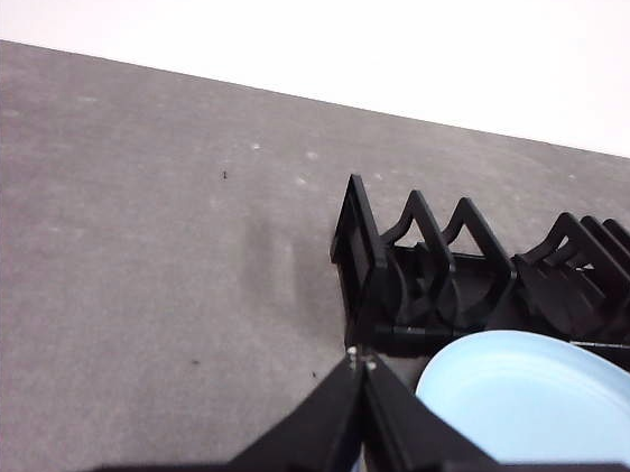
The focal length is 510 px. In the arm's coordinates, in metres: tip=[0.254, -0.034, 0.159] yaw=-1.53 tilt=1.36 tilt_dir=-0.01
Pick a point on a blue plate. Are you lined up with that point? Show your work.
Blue plate: at (534, 397)
Where the gripper would land if lowered vertically: below the picture
Error right in the picture ≈ 0.160 m
Error up in the picture ≈ 0.154 m
Picture right, in the arm's axes = (cos(yaw), sin(yaw)) = (cos(-1.53), sin(-1.53)) = (0.041, -0.999)
Picture up, in the arm's axes = (-sin(yaw), cos(yaw)) = (0.999, 0.041)
Move = error right · picture right + error up · picture up = 0.160 · (0.041, -0.999) + 0.154 · (0.999, 0.041) = (0.160, -0.154) m
Target = tip + move = (0.254, -0.034) + (0.160, -0.154) = (0.414, -0.188) m
Distance to move = √(0.160² + (-0.154)²) = 0.222 m
Lined up (within 0.02 m)? 0.222 ≥ 0.02, so no
